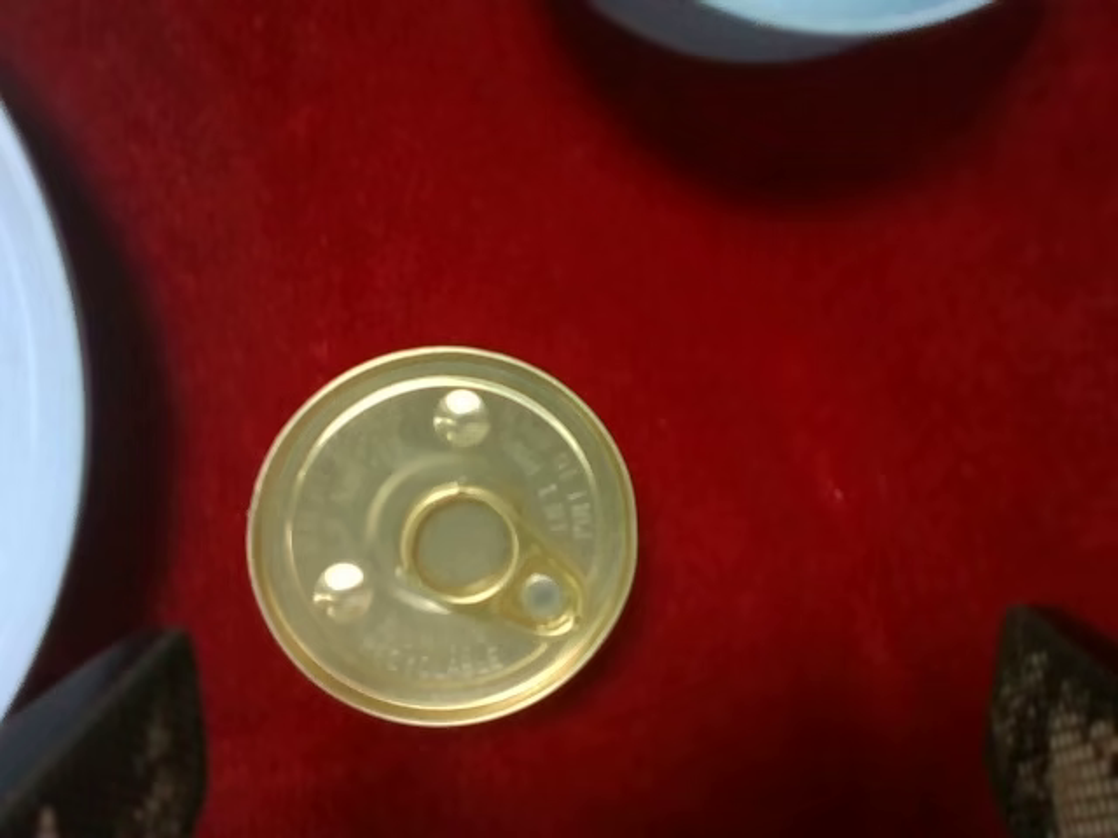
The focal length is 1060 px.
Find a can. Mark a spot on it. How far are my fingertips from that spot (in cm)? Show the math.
Where the fingertips would meet: pixel (584, 685), depth ~ 12.0 cm
Can: pixel (444, 510), depth ~ 18.2 cm
Forward = object depth - fingertip depth = 18.2 - 12.0 = 6.2 cm
Right of the fingertips ~ -2.3 cm
Down from the fingertips ~ -1.5 cm
Distance = sqrt(forward**2 + right**2 + down**2) = sqrt(6.2**2 + (-2.3)**2 + (-1.5)**2) = 6.8 cm
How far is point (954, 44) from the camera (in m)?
0.224
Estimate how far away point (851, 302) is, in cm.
22.7
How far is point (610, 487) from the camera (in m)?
0.185
